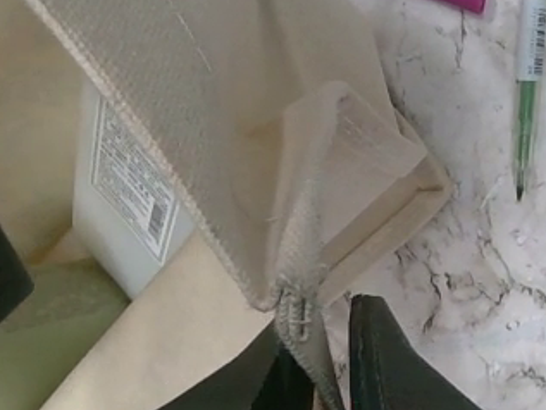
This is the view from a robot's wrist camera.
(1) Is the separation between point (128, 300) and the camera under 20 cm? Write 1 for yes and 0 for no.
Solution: 0
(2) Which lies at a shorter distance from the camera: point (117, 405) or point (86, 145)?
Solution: point (117, 405)
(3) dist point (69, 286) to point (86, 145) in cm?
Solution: 6 cm
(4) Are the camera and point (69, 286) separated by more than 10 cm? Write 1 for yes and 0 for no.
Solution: 1
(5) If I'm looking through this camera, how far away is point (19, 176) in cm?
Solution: 30 cm
